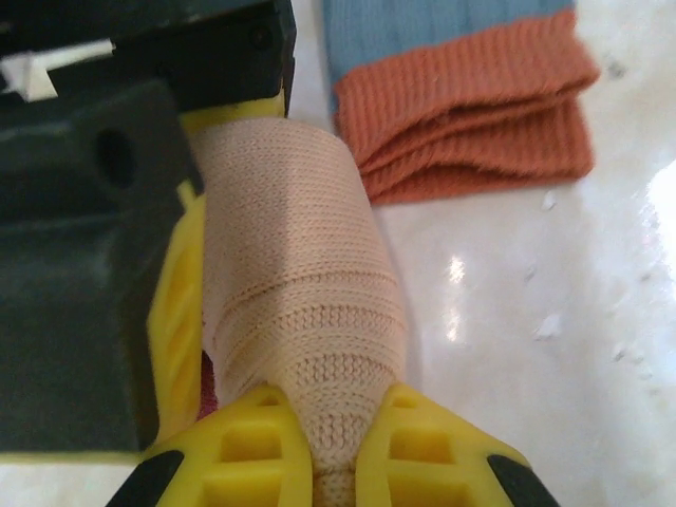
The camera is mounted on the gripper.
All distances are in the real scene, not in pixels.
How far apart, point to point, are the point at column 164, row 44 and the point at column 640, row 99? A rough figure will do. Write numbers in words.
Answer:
one hundred thirty-six millimetres
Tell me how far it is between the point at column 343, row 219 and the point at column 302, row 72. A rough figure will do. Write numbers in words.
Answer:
ninety-nine millimetres
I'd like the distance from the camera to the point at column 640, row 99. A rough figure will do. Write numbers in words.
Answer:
one hundred twenty-four millimetres
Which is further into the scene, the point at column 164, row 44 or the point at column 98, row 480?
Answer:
the point at column 98, row 480
